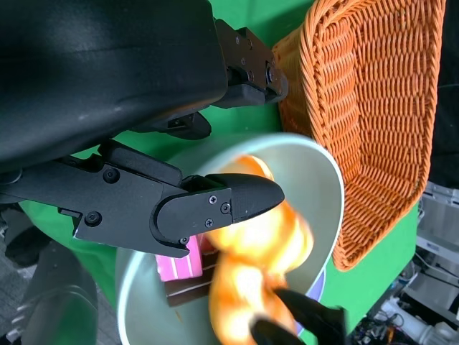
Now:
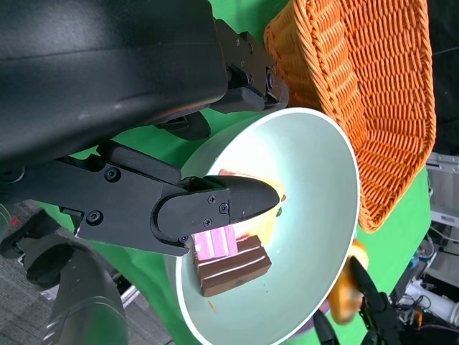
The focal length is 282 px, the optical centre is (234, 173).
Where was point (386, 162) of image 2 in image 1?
[373, 200]
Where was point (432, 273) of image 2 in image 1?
[409, 293]
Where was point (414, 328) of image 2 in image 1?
[384, 344]
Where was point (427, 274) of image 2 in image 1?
[404, 293]
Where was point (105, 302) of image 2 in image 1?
[80, 293]
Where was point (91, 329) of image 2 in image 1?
[58, 319]
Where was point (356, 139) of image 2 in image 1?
[347, 171]
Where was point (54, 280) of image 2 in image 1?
[32, 260]
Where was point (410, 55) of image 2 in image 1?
[415, 100]
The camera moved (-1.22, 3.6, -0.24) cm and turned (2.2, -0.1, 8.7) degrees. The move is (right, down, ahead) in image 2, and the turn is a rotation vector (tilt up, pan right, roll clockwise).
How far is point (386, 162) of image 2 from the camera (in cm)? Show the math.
In image 1: (373, 200)
Lens distortion: small
With the camera's turn undone = (373, 200) rotated by (-2.2, 0.1, -8.7) degrees = (377, 189)
Disparity in y = 189 - 162 = 27 px
Pixels from centre = 189 - 173 = 16 px
Depth = (focal length * move down - pixels from centre * move ahead) / disparity = (282 * 3.6 - 16 * (-0.24)) / 27 = (1015.2 - (-3.84)) / 27 = 1019.04 / 27 = 37.7 cm
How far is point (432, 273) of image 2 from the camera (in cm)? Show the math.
In image 1: (409, 293)
Lens distortion: small
With the camera's turn undone = (409, 293) rotated by (-2.2, 0.1, -8.7) degrees = (430, 278)
Disparity in y = 278 - 273 = 5 px, too small to triangulate
Estimated depth ~ 276.3 cm
